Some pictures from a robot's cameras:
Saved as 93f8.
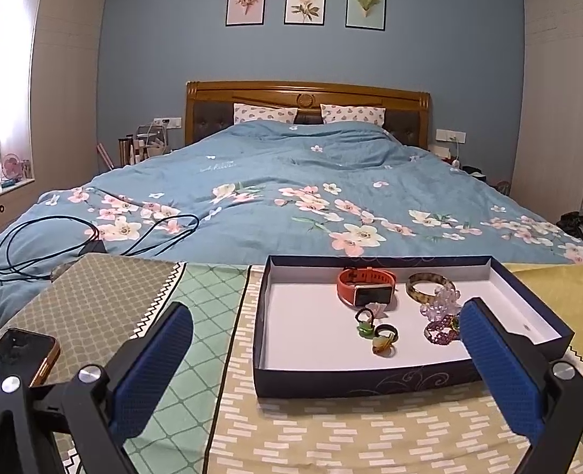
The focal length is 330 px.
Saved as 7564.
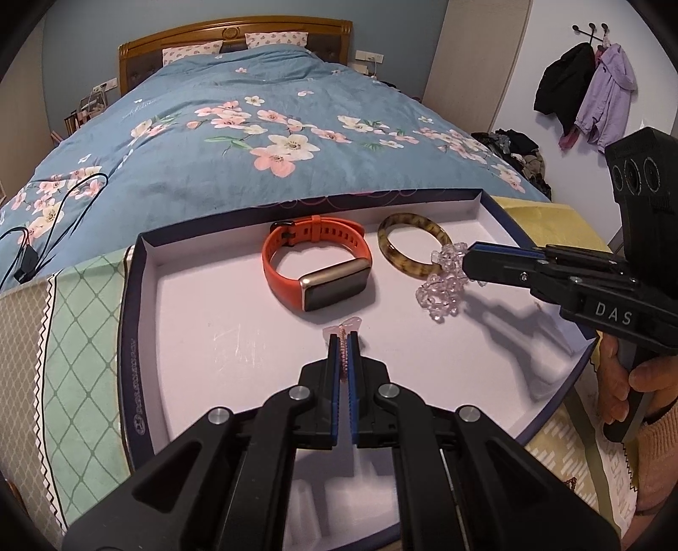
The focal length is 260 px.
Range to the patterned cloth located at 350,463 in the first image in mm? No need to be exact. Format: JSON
{"result_mm": 178}
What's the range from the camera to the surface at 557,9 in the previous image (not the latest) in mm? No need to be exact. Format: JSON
{"result_mm": 1346}
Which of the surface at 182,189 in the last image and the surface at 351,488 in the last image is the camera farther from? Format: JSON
{"result": "surface at 182,189 in the last image"}
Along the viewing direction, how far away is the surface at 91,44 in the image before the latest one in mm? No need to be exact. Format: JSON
{"result_mm": 2078}
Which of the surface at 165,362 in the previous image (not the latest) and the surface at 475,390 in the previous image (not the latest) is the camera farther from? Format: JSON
{"result": "surface at 475,390 in the previous image (not the latest)"}
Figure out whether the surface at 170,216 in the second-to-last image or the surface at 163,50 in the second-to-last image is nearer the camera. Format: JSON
{"result": "surface at 170,216 in the second-to-last image"}
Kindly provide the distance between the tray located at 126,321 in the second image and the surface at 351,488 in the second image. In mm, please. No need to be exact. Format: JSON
{"result_mm": 135}
